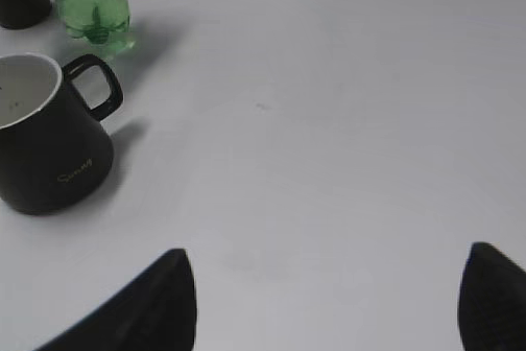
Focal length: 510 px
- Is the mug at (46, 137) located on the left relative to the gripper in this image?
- Yes.
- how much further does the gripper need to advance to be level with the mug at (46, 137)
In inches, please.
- Around 9.1 inches.
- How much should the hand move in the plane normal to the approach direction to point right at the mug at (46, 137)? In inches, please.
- Left 7.3 inches and down 1.7 inches.
